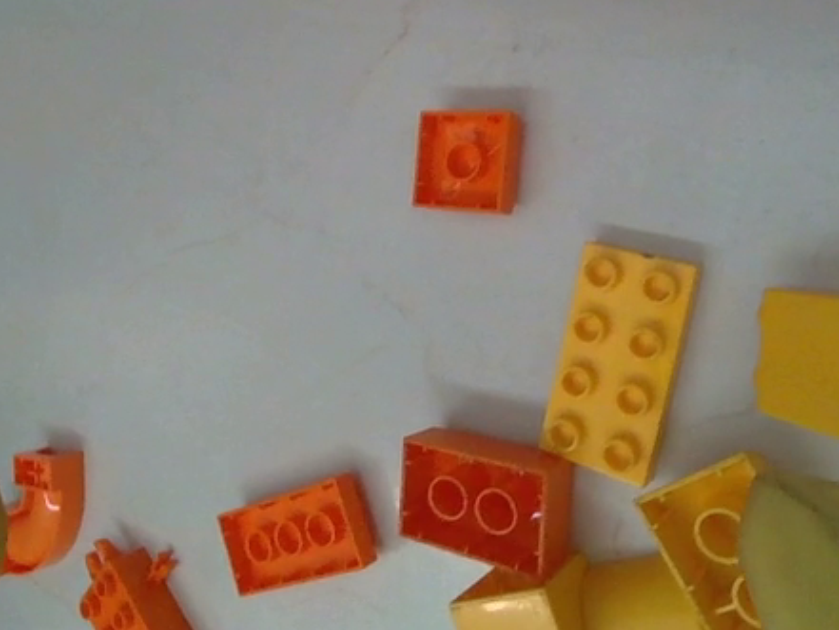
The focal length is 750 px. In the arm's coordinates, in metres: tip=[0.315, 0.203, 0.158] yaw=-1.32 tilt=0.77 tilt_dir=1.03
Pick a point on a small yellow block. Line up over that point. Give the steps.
Small yellow block: pixel (624, 334)
Where the gripper would land: (645, 382)
Error right in the picture ~ -0.006 m
Error up in the picture ~ 0.013 m
Picture right, in the arm's axes = (cos(yaw), sin(yaw)) = (cos(-1.32), sin(-1.32)) = (0.248, -0.969)
Picture up, in the arm's axes = (-sin(yaw), cos(yaw)) = (0.969, 0.248)
Move = error right * picture right + error up * picture up = -0.006 * (0.248, -0.969) + 0.013 * (0.969, 0.248) = (0.011, 0.009) m
Goal = tip + move = (0.315, 0.203) + (0.011, 0.009) = (0.326, 0.212) m
Length of the move = sqrt(0.011**2 + 0.009**2) = 0.014 m
Lined up before moving (within 0.02 m)? 0.014 < 0.02, so yes
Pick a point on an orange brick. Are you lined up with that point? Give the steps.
Orange brick: pixel (486, 499)
Where the gripper would land: (645, 382)
Error right in the picture ~ -0.043 m
Error up in the picture ~ -0.036 m
Picture right, in the arm's axes = (cos(yaw), sin(yaw)) = (cos(-1.32), sin(-1.32)) = (0.248, -0.969)
Picture up, in the arm's axes = (-sin(yaw), cos(yaw)) = (0.969, 0.248)
Move = error right * picture right + error up * picture up = -0.043 * (0.248, -0.969) + (-0.036) * (0.969, 0.248) = (-0.046, 0.033) m
Goal = tip + move = (0.315, 0.203) + (-0.046, 0.033) = (0.269, 0.236) m
Length of the move = sqrt((-0.046)**2 + 0.033**2) = 0.057 m
Lined up (within 0.02 m)? 0.057 >= 0.02, so no
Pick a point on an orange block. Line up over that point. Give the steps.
Orange block: pixel (309, 533)
Where the gripper would land: (645, 382)
Error right in the picture ~ -0.118 m
Error up in the picture ~ -0.064 m
Picture right, in the arm's axes = (cos(yaw), sin(yaw)) = (cos(-1.32), sin(-1.32)) = (0.248, -0.969)
Picture up, in the arm's axes = (-sin(yaw), cos(yaw)) = (0.969, 0.248)
Move = error right * picture right + error up * picture up = -0.118 * (0.248, -0.969) + (-0.064) * (0.969, 0.248) = (-0.091, 0.098) m
Goal = tip + move = (0.315, 0.203) + (-0.091, 0.098) = (0.224, 0.301) m
Length of the move = sqrt((-0.091)**2 + 0.098**2) = 0.134 m
Lined up before moving (within 0.02 m)? 0.134 >= 0.02, so no
